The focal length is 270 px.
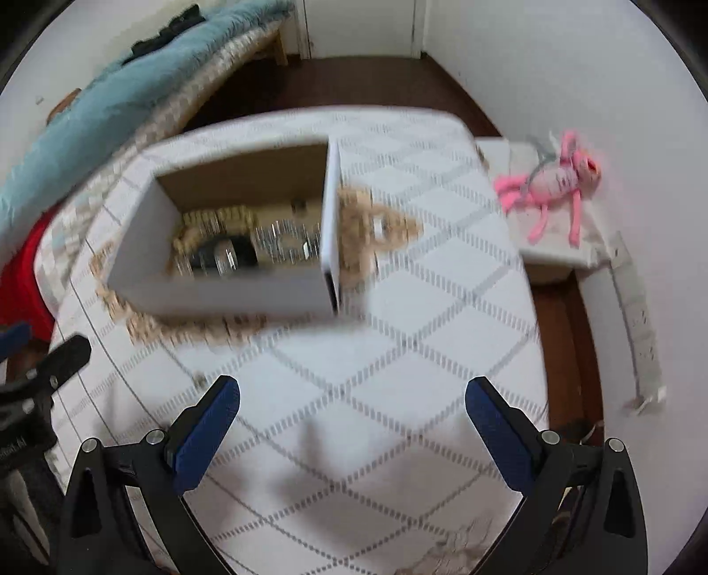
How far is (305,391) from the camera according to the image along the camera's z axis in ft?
0.593

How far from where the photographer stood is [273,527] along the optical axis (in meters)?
0.140

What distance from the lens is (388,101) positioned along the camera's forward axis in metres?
1.096

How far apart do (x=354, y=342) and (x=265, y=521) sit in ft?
0.504

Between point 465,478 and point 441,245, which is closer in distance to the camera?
point 465,478

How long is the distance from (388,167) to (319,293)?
0.178m

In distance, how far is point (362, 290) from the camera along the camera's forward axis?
0.210m

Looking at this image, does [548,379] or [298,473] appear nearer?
[298,473]

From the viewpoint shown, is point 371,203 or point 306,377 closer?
point 306,377

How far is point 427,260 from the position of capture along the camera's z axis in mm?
219

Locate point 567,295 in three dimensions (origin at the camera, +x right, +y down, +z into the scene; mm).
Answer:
(649, -17, 634)

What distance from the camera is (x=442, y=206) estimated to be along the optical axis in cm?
24.2

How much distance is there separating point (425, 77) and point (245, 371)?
1921 mm

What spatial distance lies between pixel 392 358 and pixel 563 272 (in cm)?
66.1

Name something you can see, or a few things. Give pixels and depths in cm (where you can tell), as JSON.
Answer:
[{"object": "pink plush toy", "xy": [553, 181], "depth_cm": 50.0}, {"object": "power strip", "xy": [637, 318]}, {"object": "white quilted cloth", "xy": [398, 336], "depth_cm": 19.5}]

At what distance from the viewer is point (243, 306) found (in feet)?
0.604

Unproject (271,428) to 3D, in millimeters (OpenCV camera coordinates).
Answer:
(-56, 89, 171)

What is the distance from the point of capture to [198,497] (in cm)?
14.5
